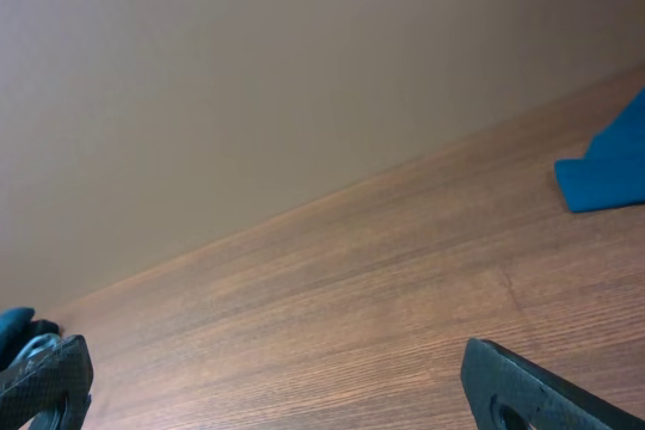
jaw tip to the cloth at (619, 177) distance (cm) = 39.2
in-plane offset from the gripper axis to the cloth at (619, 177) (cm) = 29.5 right / 4.1 down
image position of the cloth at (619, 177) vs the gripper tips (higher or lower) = higher
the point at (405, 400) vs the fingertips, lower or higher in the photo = lower
